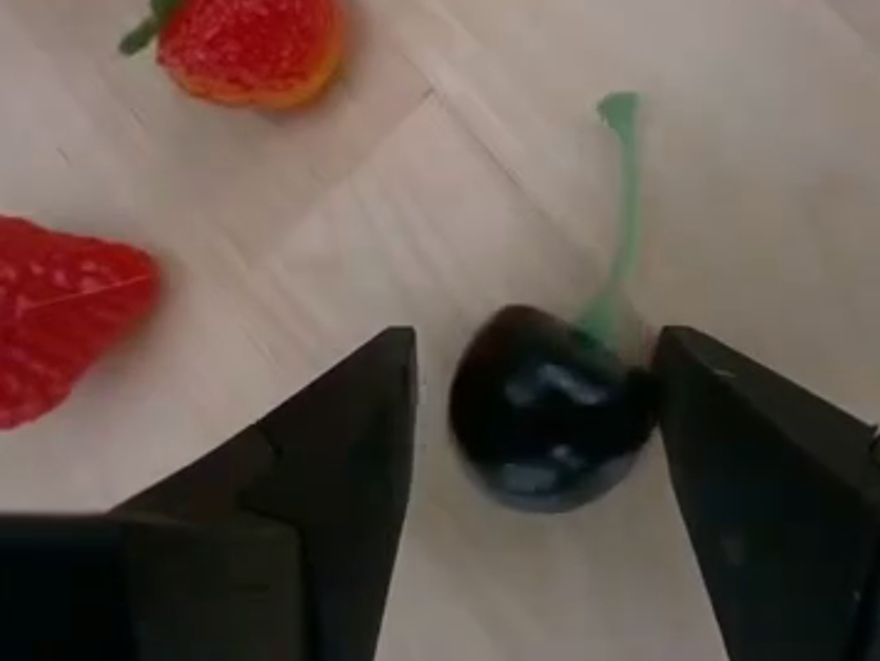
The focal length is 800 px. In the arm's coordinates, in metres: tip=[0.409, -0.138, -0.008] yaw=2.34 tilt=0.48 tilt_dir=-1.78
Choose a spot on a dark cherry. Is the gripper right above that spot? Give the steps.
Dark cherry: at (550, 403)
Where the gripper would land: (546, 364)
Error right in the image ≈ 0.004 m
Error up in the image ≈ -0.003 m
Image right, in the arm's axes = (cos(yaw), sin(yaw)) = (cos(2.34), sin(2.34)) = (-0.696, 0.718)
Image up, in the arm's axes = (-sin(yaw), cos(yaw)) = (-0.718, -0.696)
Move = error right × image right + error up × image up = 0.004 × (-0.696, 0.718) + (-0.003) × (-0.718, -0.696) = (-0.001, 0.005) m
Goal = tip + move = (0.409, -0.138) + (-0.001, 0.005) = (0.408, -0.133) m
Distance to move = √((-0.001)² + 0.005²) = 0.005 m
Lined up (within 0.02 m)? 0.005 < 0.02, so yes
